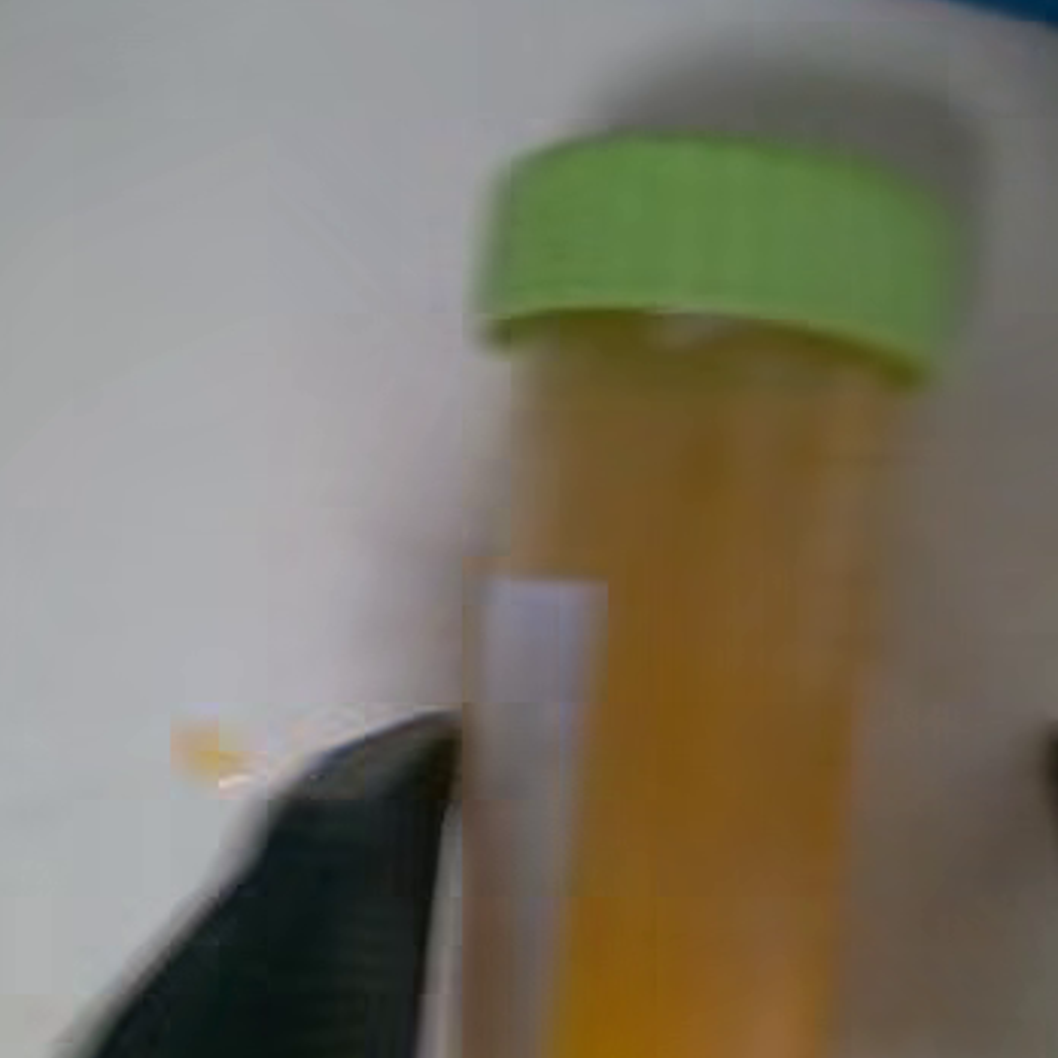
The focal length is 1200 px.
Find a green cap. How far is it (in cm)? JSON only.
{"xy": [673, 226], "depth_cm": 8.2}
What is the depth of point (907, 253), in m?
0.085
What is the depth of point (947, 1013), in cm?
10.2
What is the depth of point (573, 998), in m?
0.088
